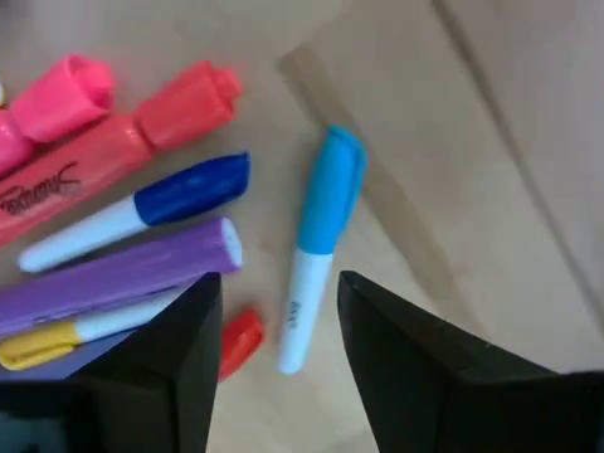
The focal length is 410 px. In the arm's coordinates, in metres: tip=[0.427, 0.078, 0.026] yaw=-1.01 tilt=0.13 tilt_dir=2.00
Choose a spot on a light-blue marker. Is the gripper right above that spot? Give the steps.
Light-blue marker: at (313, 252)
Going straight down, the gripper lands at: (293, 258)
Offset right in the image ≈ 0.007 m
Offset up in the image ≈ 0.003 m
Image right, in the arm's axes = (cos(yaw), sin(yaw)) = (cos(-1.01), sin(-1.01)) = (0.532, -0.847)
Image up, in the arm's axes = (-sin(yaw), cos(yaw)) = (0.847, 0.532)
Move = offset right · image right + offset up · image up = 0.007 · (0.532, -0.847) + 0.003 · (0.847, 0.532) = (0.006, -0.004) m
New position = tip + move = (0.427, 0.078) + (0.006, -0.004) = (0.433, 0.074) m
Distance to move = √(0.006² + (-0.004)²) = 0.007 m
Lined up (within 0.02 m)? 0.007 < 0.02, so yes
